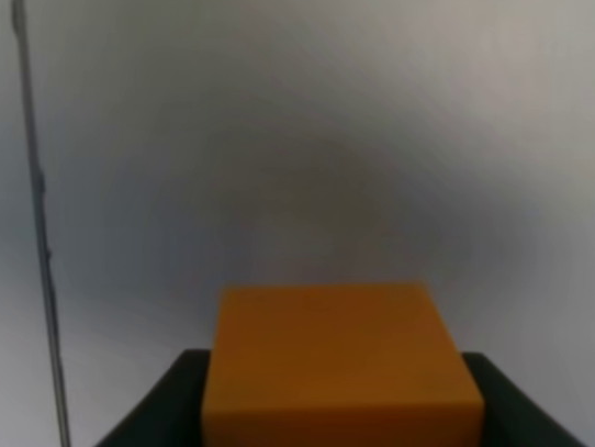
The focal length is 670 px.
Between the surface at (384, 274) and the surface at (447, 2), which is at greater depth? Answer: surface at (384, 274)
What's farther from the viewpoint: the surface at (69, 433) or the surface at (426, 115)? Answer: surface at (69, 433)
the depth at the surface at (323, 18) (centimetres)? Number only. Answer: 15.3
